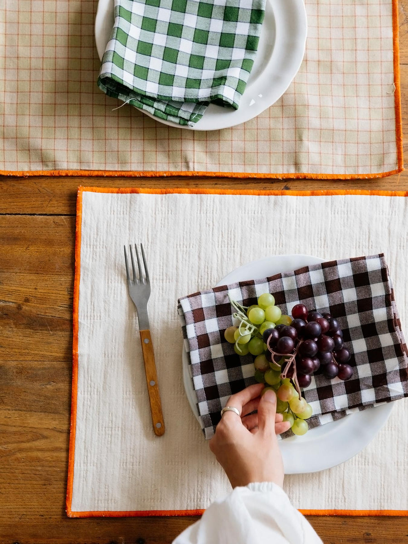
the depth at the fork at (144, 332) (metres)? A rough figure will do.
0.76 metres

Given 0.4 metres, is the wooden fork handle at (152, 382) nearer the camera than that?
nope

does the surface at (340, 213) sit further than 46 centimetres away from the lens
yep

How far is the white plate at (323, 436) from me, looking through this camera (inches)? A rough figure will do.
29 inches

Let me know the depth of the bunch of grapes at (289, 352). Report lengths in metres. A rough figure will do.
0.66 metres

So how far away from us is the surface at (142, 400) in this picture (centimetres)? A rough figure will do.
76 centimetres

